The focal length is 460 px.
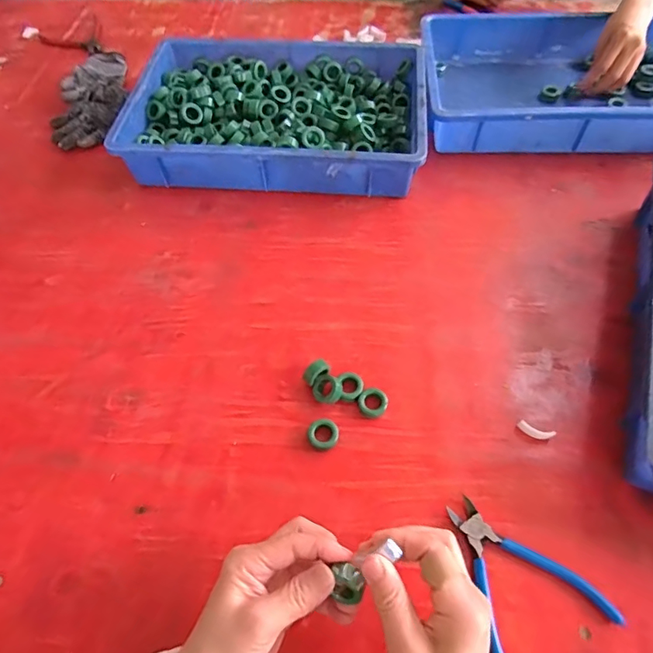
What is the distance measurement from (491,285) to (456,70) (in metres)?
0.474

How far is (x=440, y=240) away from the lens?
0.614 metres

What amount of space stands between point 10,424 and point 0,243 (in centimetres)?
28.5

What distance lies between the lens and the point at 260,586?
31.5 centimetres

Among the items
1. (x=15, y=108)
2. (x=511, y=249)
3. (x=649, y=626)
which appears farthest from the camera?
(x=15, y=108)

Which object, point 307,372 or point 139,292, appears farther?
point 139,292

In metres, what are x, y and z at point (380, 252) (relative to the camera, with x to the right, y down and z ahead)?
(0.072, -0.099, 0.609)

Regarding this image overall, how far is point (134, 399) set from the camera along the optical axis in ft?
1.643

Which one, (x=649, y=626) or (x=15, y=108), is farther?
(x=15, y=108)

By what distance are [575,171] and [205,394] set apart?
2.045 ft

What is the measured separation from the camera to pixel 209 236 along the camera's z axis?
2.050ft

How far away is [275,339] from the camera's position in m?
0.537

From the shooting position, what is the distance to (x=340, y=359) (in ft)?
1.706

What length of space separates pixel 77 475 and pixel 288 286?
307 millimetres

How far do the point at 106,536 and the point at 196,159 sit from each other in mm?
463

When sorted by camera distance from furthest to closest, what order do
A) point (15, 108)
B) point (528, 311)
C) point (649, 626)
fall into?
point (15, 108) → point (528, 311) → point (649, 626)

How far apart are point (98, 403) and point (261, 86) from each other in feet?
1.748

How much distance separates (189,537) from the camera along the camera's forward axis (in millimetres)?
424

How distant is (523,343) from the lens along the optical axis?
0.521 meters

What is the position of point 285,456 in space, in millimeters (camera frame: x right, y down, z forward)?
(-41, 131, 459)

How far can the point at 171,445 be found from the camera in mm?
470

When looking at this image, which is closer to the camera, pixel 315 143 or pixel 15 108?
pixel 315 143

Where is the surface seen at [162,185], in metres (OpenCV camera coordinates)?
(-0.240, -0.206, 0.666)
